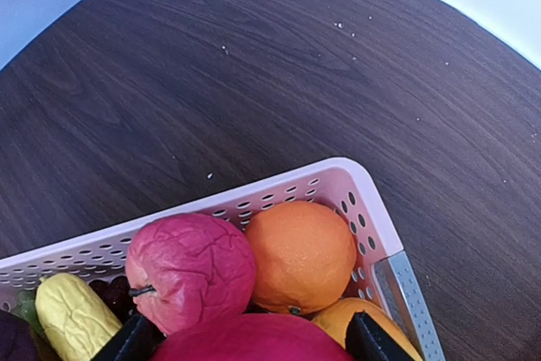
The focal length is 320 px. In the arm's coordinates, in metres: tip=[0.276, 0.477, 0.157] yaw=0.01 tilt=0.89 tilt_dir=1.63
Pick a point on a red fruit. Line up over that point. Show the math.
Red fruit: at (190, 262)
Going straight down, the gripper lands at: (251, 334)
Gap right in the picture: about -0.028 m
Gap up in the picture: about 0.029 m
Picture right, in the arm's axes = (cos(yaw), sin(yaw)) = (cos(0.01), sin(0.01)) = (1.000, 0.010)
Picture up, in the arm's axes = (-sin(yaw), cos(yaw)) = (-0.010, 1.000)
Move = gap right * picture right + gap up * picture up = -0.028 * (1.000, 0.010) + 0.029 * (-0.010, 1.000) = (-0.028, 0.029) m
New position = tip + move = (0.276, 0.477) + (-0.028, 0.029) = (0.248, 0.506) m
Distance to move = sqrt((-0.028)^2 + 0.029^2) = 0.040 m
Lined up to begin with (within 0.02 m)? 0.040 >= 0.02, so no
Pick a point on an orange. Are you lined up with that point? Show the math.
Orange: at (302, 245)
Going straight down, the gripper lands at: (251, 334)
Gap right in the picture: about 0.024 m
Gap up in the picture: about 0.044 m
Picture right, in the arm's axes = (cos(yaw), sin(yaw)) = (cos(0.01), sin(0.01)) = (1.000, 0.010)
Picture up, in the arm's axes = (-sin(yaw), cos(yaw)) = (-0.010, 1.000)
Move = gap right * picture right + gap up * picture up = 0.024 * (1.000, 0.010) + 0.044 * (-0.010, 1.000) = (0.024, 0.044) m
New position = tip + move = (0.276, 0.477) + (0.024, 0.044) = (0.300, 0.521) m
Distance to move = sqrt(0.024^2 + 0.044^2) = 0.050 m
Lined up (within 0.02 m)? 0.050 >= 0.02, so no
